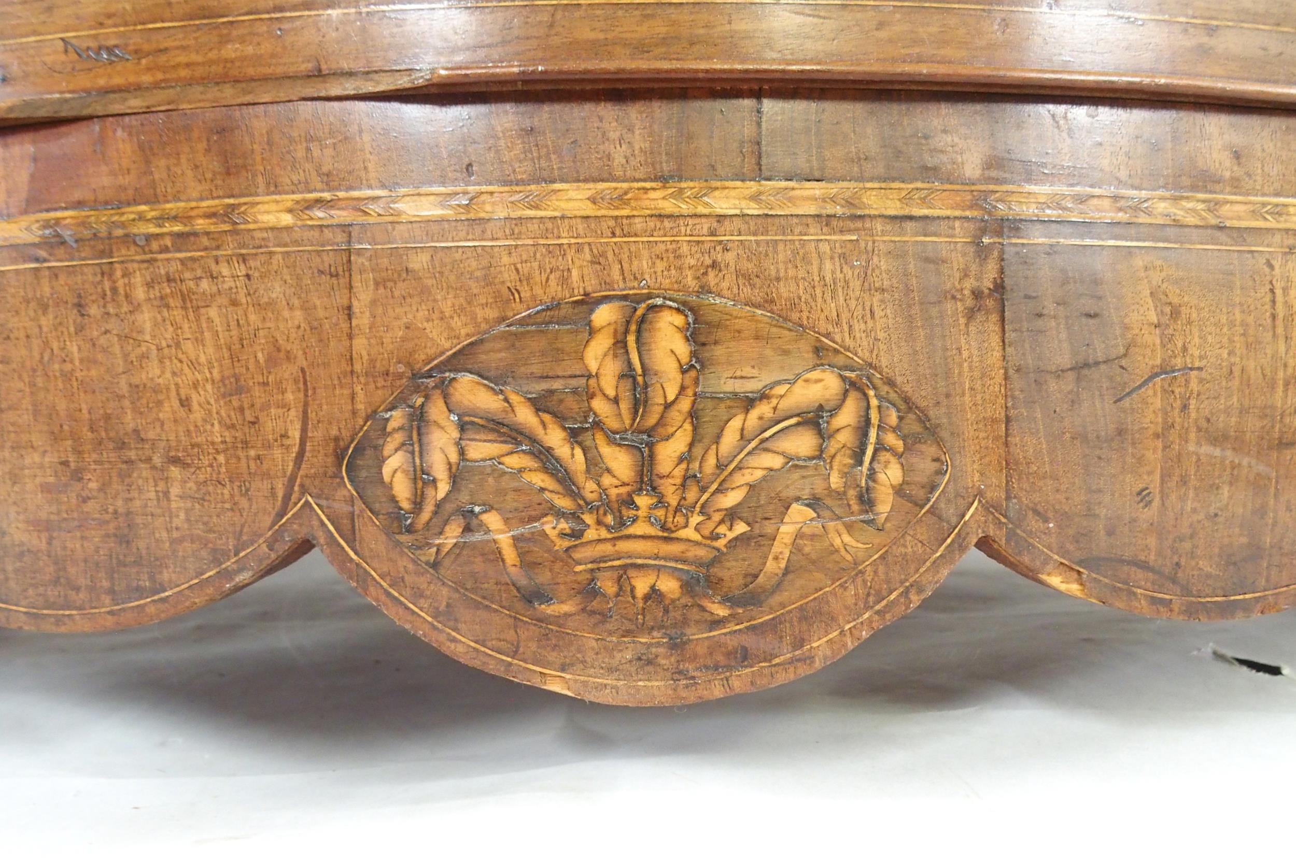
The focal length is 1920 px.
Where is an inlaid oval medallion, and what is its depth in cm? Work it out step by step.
Pixel: (641, 478)
Edge pixels: (361, 494), (946, 458)
Size in pixels = √((946 - 361)² + (494 - 458)²) = 586 px
Real size ≈ 17.0 cm
Distance = focal length · real size / size in pixels = 1920 · 17.0 / 586 = 55.7 cm
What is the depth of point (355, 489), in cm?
55.8
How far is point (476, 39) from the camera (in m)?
0.544
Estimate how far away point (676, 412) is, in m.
0.555
